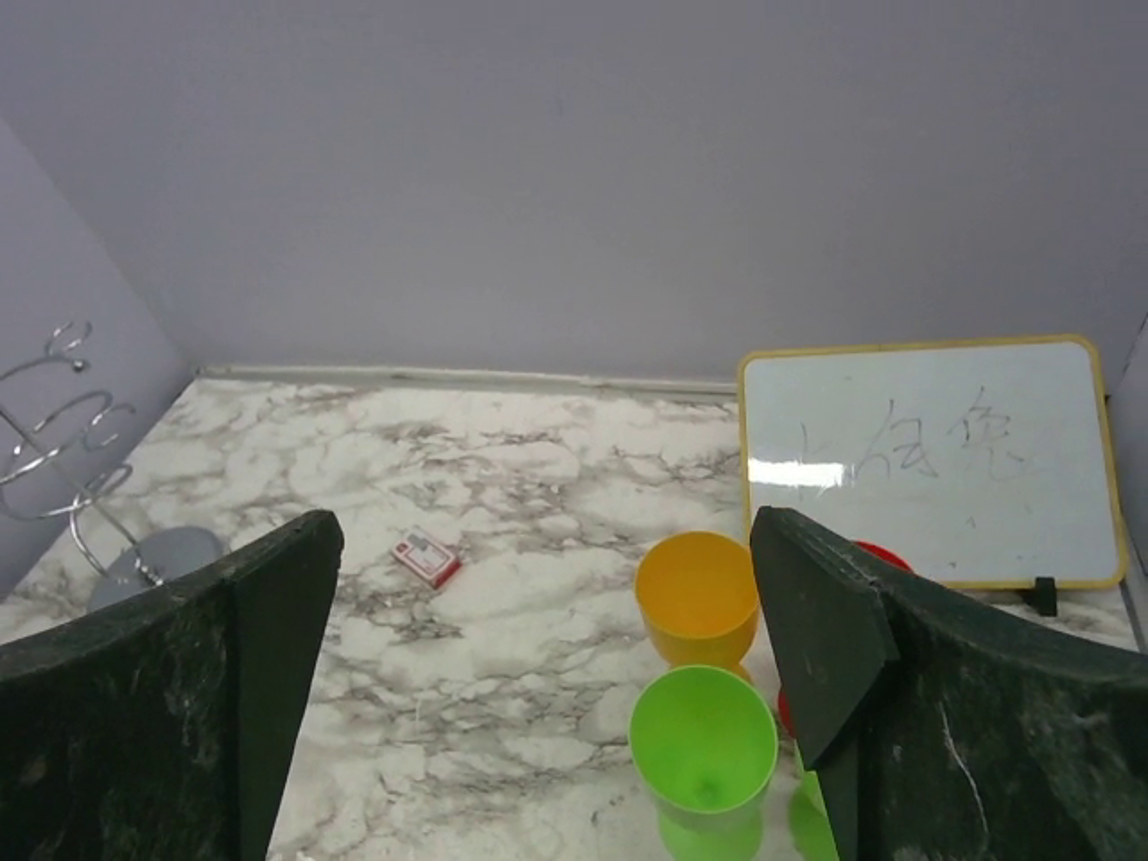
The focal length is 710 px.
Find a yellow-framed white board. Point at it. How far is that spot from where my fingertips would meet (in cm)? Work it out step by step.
Where the fingertips would meet: at (544, 520), depth: about 14.9 cm
Yellow-framed white board: at (958, 456), depth: about 59.5 cm
Ahead = object depth - fingertip depth = 59.5 - 14.9 = 44.6 cm
Right of the fingertips: about 33.1 cm
Down from the fingertips: about 0.1 cm
Distance = sqrt(ahead^2 + right^2 + down^2) = sqrt(44.6^2 + 33.1^2 + 0.1^2) = 55.5 cm
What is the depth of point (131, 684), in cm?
7.7
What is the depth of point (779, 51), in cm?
56.7
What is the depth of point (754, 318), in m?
0.77
